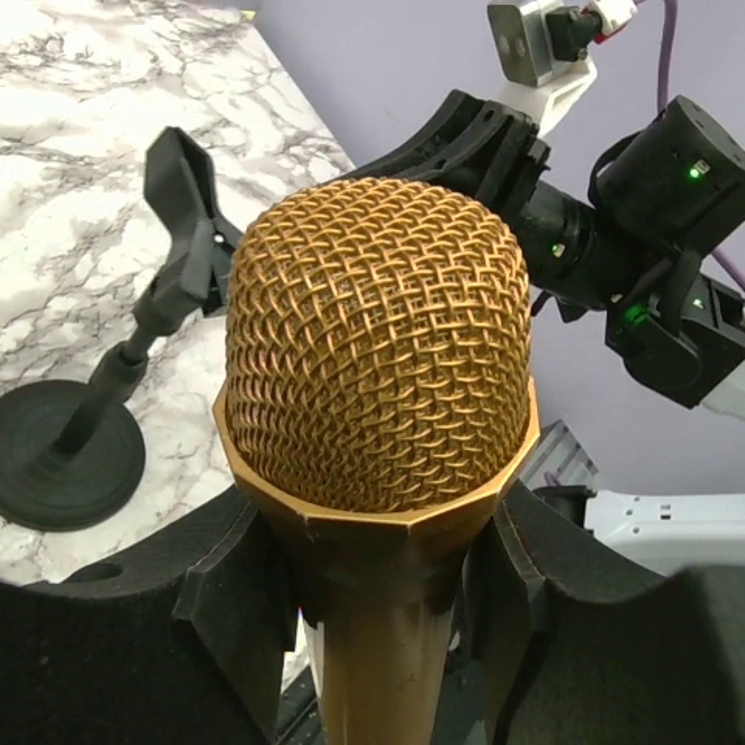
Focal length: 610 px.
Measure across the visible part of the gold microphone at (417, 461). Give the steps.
Physical span ~ 4.2 cm
Endpoints: (228, 461), (522, 461)
Span in the image = 522 - 228 = 294 px
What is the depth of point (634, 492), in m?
0.851
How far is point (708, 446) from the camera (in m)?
0.772
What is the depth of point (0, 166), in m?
0.502
